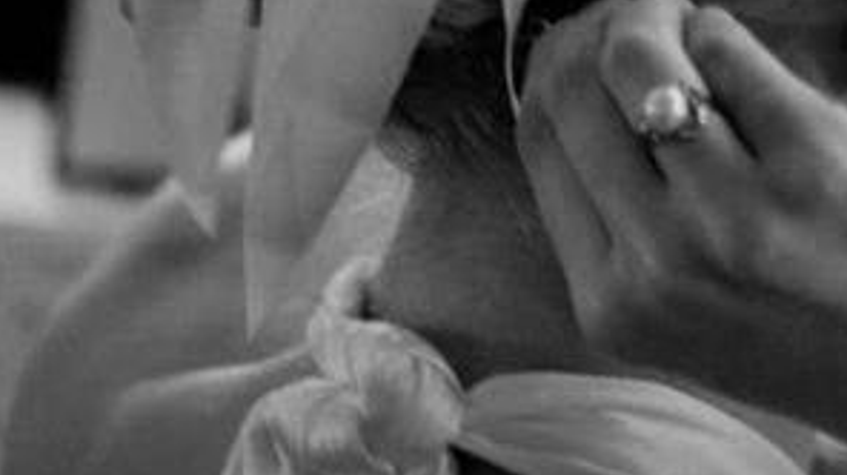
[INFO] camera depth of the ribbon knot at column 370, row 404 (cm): 112
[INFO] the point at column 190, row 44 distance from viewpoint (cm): 118
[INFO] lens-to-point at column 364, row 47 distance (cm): 108
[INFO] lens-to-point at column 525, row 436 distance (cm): 111
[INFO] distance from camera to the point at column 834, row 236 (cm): 100
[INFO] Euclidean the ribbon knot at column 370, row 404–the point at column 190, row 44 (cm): 11
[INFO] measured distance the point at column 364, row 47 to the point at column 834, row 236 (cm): 13
